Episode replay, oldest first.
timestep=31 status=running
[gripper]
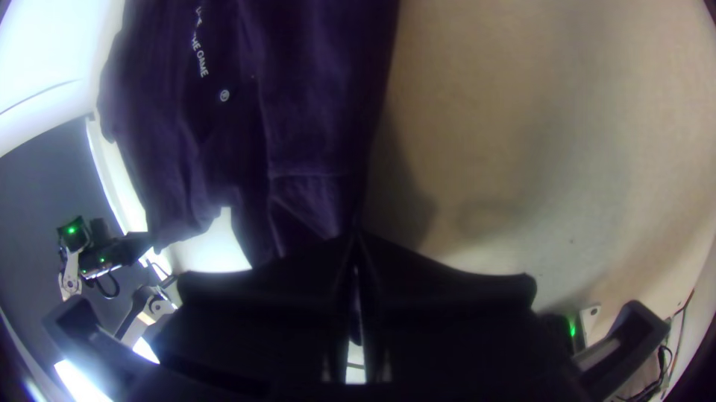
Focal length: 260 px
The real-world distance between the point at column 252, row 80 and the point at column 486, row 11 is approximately 15 cm.
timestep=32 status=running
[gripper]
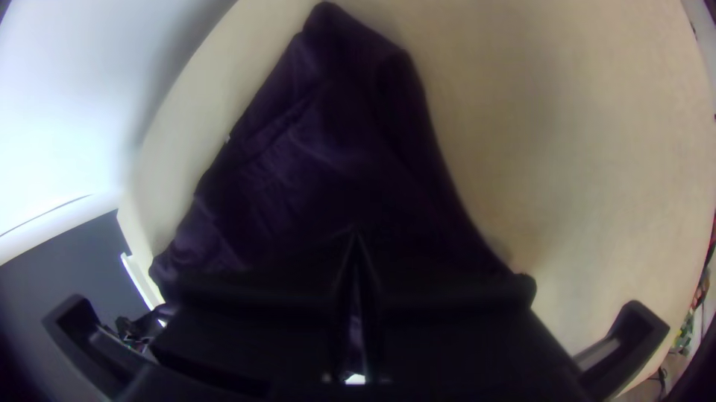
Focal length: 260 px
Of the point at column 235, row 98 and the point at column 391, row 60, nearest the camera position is the point at column 391, row 60.
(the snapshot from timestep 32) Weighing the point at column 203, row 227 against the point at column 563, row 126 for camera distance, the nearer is the point at column 563, row 126.
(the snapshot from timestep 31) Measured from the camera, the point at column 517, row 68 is 11 cm away.
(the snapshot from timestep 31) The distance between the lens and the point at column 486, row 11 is 10 cm.
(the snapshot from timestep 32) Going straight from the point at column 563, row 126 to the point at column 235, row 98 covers 25 cm.
